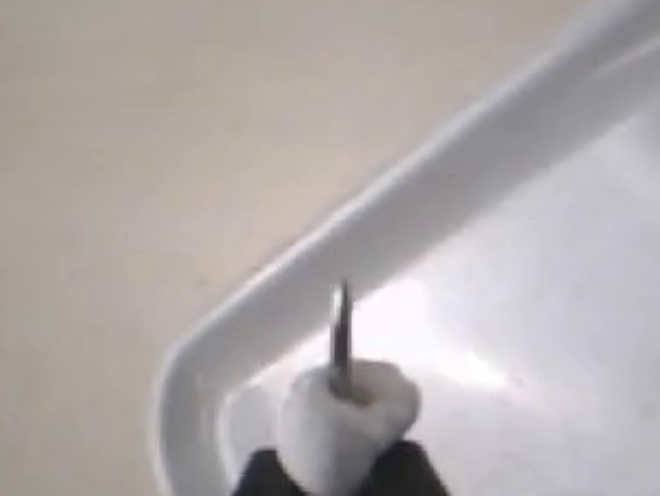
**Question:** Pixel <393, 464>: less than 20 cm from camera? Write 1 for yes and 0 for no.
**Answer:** 1

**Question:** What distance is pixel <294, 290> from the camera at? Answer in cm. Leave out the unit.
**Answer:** 25.6

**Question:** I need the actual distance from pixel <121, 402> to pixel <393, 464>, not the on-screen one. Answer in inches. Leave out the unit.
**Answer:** 8.5

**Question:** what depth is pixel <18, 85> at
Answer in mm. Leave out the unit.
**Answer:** 359

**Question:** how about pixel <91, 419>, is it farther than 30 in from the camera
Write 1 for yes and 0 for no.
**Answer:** 0

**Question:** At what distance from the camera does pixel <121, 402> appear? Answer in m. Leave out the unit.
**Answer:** 0.313

